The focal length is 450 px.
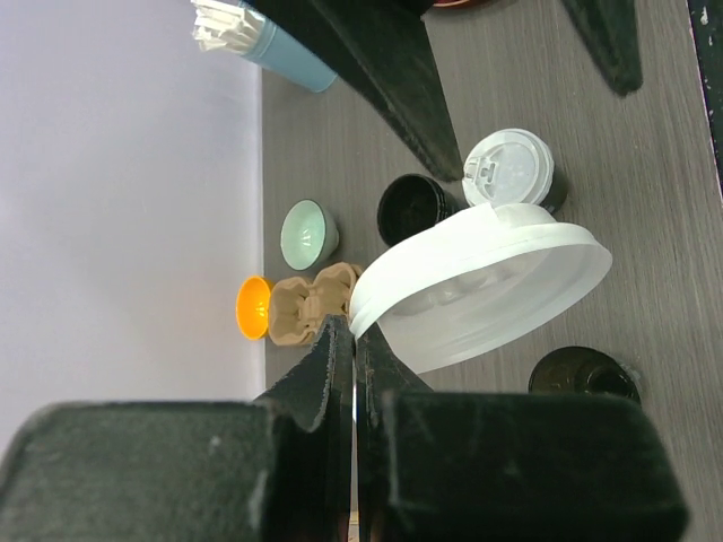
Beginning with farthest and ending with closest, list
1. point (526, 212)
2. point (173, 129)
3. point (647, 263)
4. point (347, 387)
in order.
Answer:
point (173, 129), point (647, 263), point (526, 212), point (347, 387)

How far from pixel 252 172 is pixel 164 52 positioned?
26.6cm

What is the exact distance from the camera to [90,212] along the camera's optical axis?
2.281 feet

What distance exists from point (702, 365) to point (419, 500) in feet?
1.53

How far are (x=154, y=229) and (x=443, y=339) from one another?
0.72 metres

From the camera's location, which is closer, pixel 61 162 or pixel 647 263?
pixel 647 263

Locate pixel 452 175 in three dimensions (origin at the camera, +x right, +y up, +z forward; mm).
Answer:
(33, 36, 164)

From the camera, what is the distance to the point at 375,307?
0.12 metres

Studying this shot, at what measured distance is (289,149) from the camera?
83.4 centimetres

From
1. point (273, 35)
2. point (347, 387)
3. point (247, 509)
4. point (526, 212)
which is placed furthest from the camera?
point (273, 35)

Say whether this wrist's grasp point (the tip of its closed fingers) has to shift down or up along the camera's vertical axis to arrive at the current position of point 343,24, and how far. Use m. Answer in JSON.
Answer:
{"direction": "up", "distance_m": 0.102}

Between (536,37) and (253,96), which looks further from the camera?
(253,96)

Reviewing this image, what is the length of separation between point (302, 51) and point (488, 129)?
0.34m

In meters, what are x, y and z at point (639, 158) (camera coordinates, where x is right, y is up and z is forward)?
(0.273, 0.113, 0.431)

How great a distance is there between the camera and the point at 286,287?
0.71 meters

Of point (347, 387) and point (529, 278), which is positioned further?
point (529, 278)

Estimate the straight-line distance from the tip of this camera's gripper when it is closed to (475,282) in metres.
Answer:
0.04

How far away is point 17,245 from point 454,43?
672 millimetres

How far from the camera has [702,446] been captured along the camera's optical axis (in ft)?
1.25

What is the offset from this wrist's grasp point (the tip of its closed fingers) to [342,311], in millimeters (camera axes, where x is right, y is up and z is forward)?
(-26, -38, 509)

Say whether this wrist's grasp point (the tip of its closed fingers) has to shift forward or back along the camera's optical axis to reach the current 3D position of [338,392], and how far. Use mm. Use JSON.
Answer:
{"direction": "back", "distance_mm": 64}

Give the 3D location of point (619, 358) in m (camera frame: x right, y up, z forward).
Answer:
(0.251, -0.083, 0.430)

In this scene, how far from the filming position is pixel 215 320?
0.81 metres

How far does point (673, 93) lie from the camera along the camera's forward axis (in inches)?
16.40

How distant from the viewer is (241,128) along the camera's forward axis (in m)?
0.92

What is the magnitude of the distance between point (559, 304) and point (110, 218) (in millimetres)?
741

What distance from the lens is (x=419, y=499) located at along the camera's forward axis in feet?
0.10
